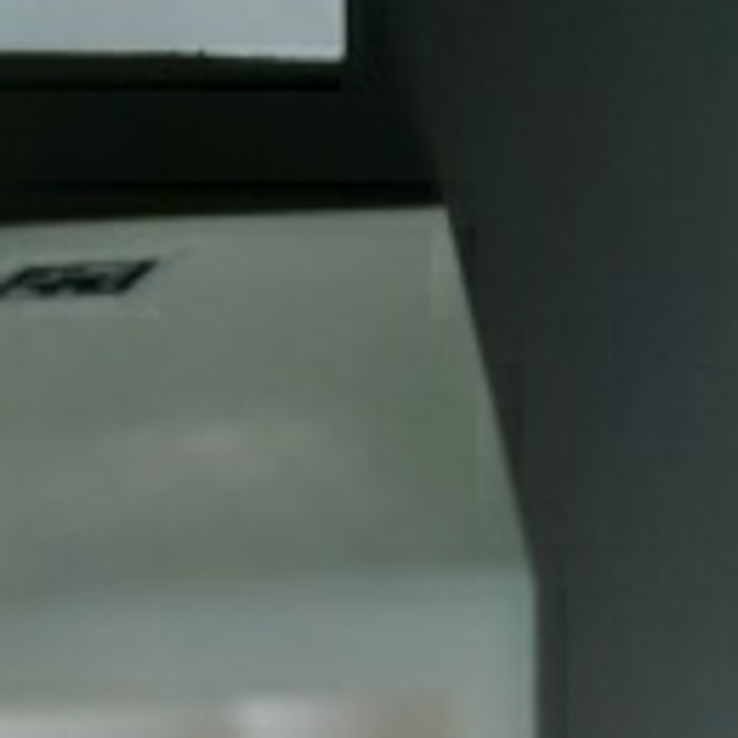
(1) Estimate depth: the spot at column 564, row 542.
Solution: Looks like 18 cm.
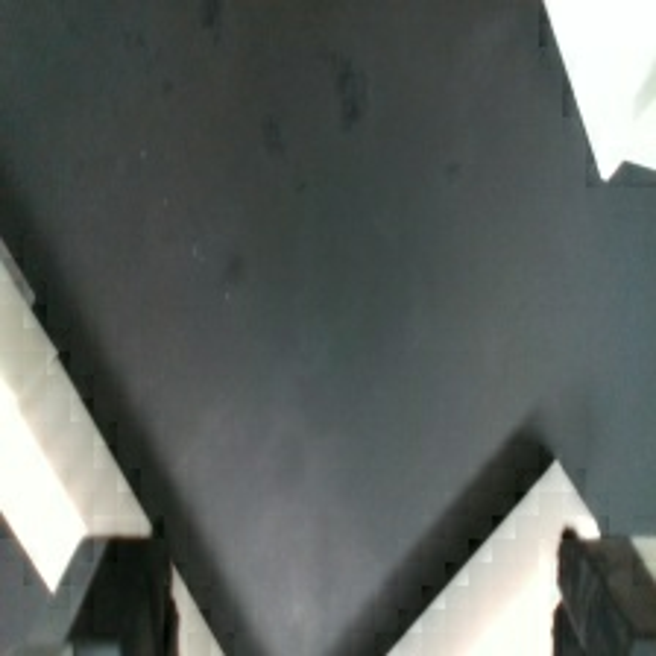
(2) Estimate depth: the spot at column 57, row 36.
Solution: Looks like 17 cm.
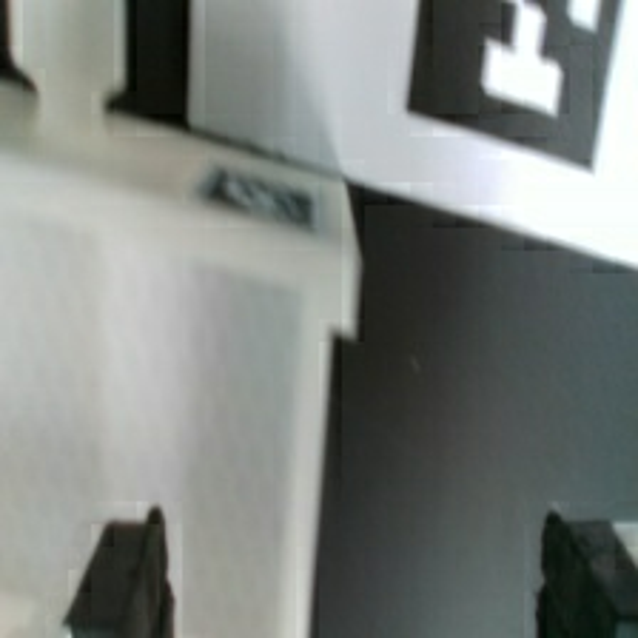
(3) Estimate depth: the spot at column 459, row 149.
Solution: Looks like 11 cm.
